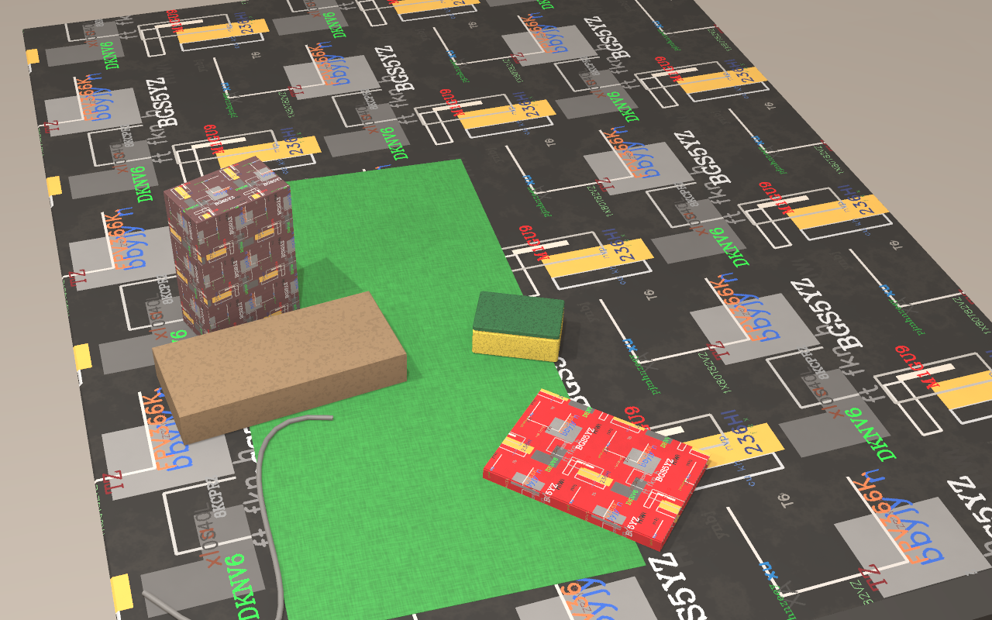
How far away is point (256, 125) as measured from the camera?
164.0 centimetres

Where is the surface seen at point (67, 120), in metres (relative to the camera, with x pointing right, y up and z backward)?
(-0.517, 0.229, -1.635)

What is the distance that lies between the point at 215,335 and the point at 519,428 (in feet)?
1.001

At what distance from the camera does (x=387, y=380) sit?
1298 millimetres

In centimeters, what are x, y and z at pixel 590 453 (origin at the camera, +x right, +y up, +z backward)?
(8.6, -13.1, -122.9)

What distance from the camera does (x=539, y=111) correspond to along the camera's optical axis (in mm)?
1685

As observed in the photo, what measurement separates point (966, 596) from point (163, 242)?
107.4cm

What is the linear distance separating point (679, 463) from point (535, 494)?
136mm

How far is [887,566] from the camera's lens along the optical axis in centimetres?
115.9

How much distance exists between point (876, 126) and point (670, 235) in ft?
5.316

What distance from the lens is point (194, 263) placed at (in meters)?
1.272

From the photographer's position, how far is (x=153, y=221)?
1.490 m

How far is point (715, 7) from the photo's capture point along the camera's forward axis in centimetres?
334.6

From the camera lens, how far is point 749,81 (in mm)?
1757

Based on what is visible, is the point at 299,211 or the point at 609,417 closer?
the point at 609,417

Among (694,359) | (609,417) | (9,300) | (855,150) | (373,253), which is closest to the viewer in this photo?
(609,417)

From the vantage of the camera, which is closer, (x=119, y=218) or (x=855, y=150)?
(x=119, y=218)
